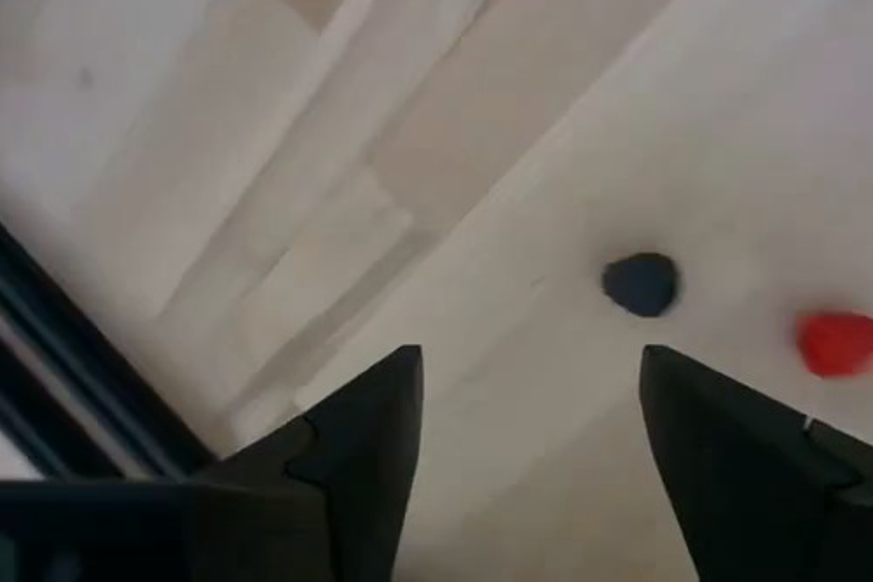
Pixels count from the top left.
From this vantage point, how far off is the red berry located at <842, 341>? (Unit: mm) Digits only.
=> 199
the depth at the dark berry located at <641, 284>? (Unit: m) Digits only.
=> 0.212
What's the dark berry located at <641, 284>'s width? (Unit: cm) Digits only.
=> 2.8
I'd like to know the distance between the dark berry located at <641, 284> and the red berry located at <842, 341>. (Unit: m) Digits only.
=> 0.072
